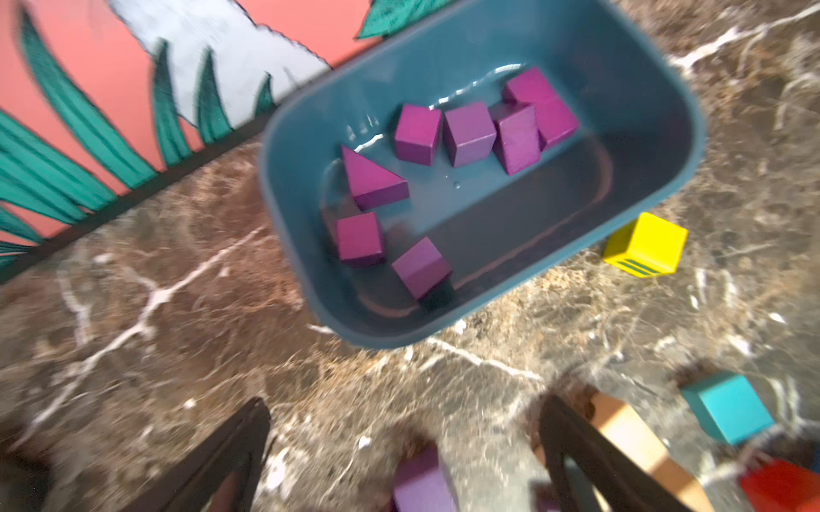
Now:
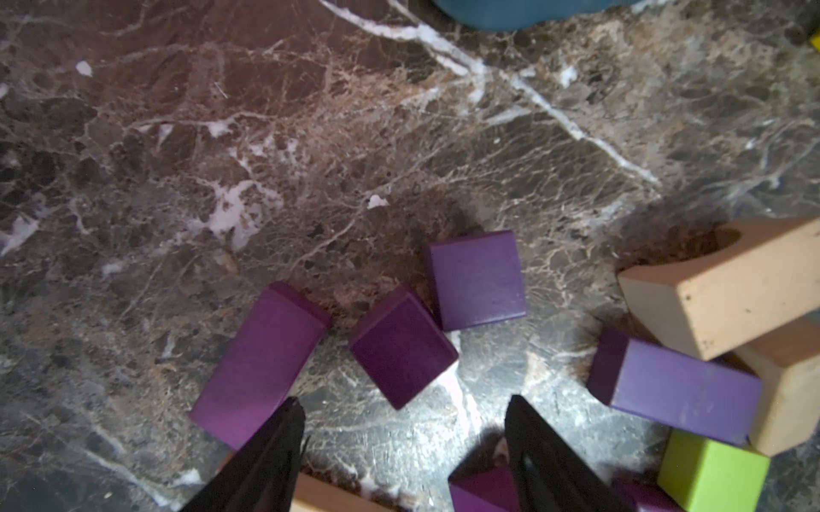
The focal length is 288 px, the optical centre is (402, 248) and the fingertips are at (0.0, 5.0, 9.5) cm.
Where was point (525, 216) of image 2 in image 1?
[460, 425]
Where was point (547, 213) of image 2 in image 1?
[473, 419]
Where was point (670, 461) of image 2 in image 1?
out of view
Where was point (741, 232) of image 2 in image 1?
[595, 407]
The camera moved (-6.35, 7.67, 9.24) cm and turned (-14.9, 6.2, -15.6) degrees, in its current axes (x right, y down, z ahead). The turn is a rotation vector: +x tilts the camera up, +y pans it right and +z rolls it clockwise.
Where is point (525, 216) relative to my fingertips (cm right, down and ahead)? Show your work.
Match in image 1: (460, 425)
Lens distortion: small
Corrected for the turn = (460, 425) rotated by (14.9, -6.2, 15.6) degrees = (390, 338)
Parallax in x = 390 - 525 = -135 px
Pixels from centre = 390 - 402 = -12 px
Depth = (focal length * move right - pixels from centre * move ahead) / parallax = (288 * (-6.35) - (-12) * 9.24) / (-135) = (-1828.8 - (-110.88)) / (-135) = -1717.92 / (-135) = 12.7 cm
Right of the camera = (x - centre x) * depth / focal length = (525 - 402) * 12.7 / 288 = 5.4 cm
Down from the camera = (y - centre y) * depth / focal length = (216 - 248) * 12.7 / 288 = -1.4 cm
From the fingertips = (right, down, depth) - fingertips = (5.4, -1.4, 12.7) - (0.0, 5.0, 9.5) = (5.4, -6.4, 3.2) cm
Is that point where the fingertips would close? no
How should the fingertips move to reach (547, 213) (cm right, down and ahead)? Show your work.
Match in image 1: (473, 419)
Lens distortion: small
Corrected for the turn = (473, 419) rotated by (14.9, -6.2, 15.6) degrees = (402, 336)
Parallax in x = 402 - 547 = -145 px
Pixels from centre = 402 - 402 = 0 px
Depth = (focal length * move right - pixels from centre * move ahead) / parallax = (288 * (-6.35) - 0 * 9.24) / (-145) = (-1828.8 - 0) / (-145) = -1828.8 / (-145) = 12.6 cm
Right of the camera = (x - centre x) * depth / focal length = (547 - 402) * 12.6 / 288 = 6.3 cm
Down from the camera = (y - centre y) * depth / focal length = (213 - 248) * 12.6 / 288 = -1.5 cm
From the fingertips = (right, down, depth) - fingertips = (6.3, -1.5, 12.6) - (0.0, 5.0, 9.5) = (6.3, -6.5, 3.1) cm
Is that point where the fingertips would close? no
